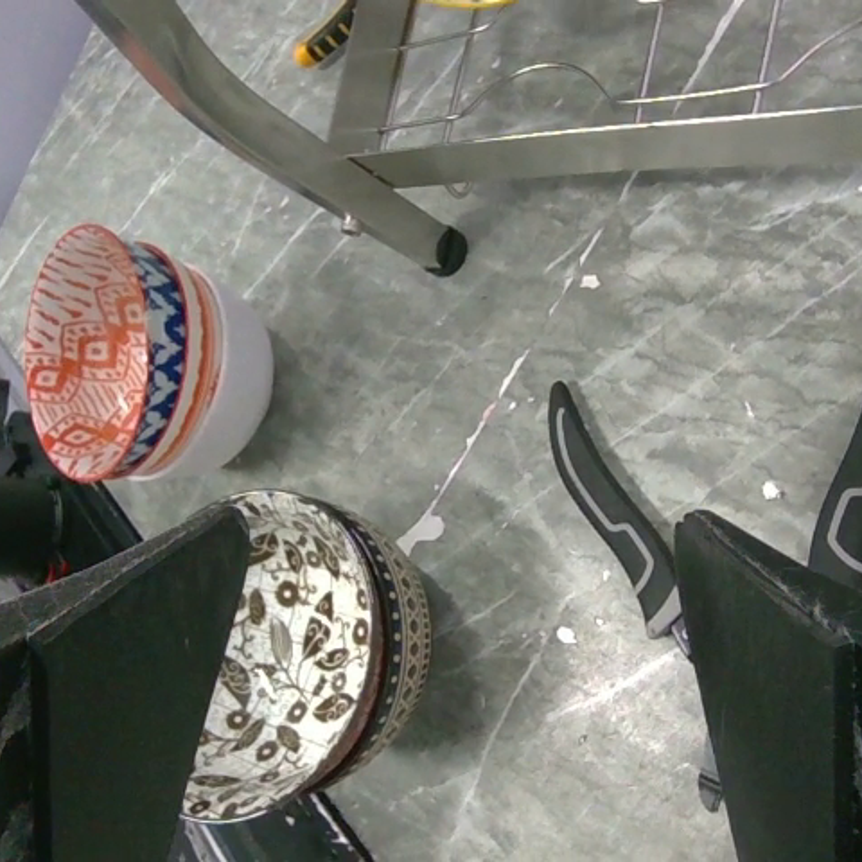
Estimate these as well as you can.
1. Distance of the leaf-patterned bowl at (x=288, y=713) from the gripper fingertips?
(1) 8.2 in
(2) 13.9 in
1
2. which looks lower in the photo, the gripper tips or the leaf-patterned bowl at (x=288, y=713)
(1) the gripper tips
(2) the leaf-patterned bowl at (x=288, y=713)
2
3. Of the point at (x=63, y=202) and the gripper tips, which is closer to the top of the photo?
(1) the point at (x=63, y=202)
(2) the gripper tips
1
